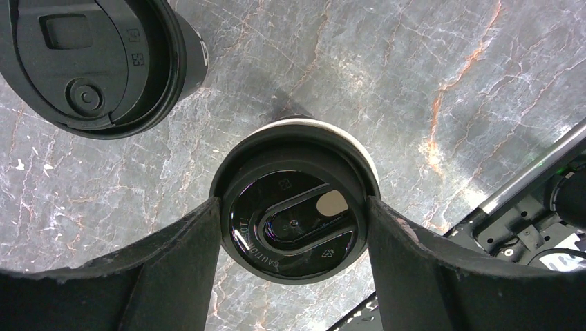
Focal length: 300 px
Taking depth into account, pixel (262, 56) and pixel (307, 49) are 3.7 cm apart.
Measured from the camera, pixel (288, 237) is 15.1 cm away.
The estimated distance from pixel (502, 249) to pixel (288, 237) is 26.3 cm.
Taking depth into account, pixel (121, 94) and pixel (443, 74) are 24.2 cm apart.
